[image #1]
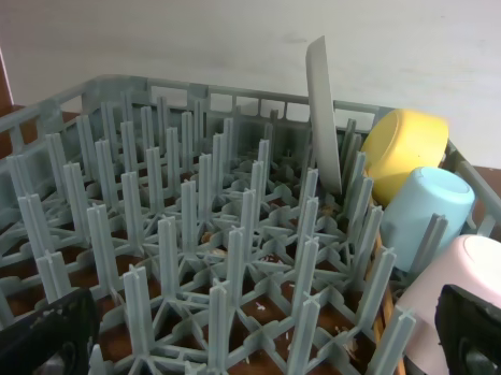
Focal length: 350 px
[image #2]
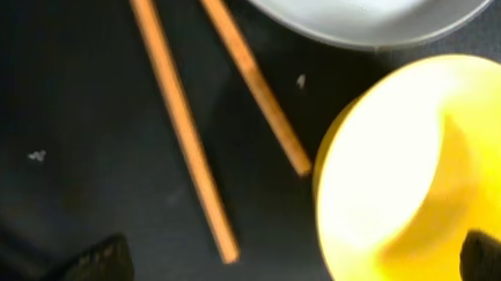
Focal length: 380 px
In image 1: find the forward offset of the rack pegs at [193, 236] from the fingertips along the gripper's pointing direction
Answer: 0.197 meters
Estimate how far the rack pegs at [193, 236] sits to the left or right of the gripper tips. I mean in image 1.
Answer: 0.069 meters left
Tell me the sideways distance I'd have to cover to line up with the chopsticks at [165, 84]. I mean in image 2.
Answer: 0.060 meters left
